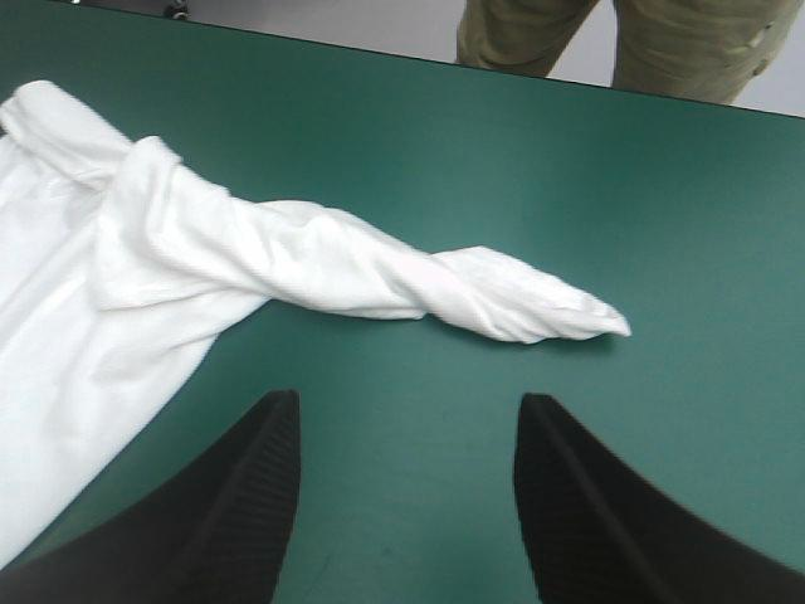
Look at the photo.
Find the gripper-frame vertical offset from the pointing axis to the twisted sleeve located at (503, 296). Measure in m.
down 0.093
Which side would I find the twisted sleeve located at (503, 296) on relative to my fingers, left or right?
right
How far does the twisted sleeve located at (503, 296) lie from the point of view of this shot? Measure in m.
0.426
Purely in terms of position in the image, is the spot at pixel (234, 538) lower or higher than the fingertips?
lower
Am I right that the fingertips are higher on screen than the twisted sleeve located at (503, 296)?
no
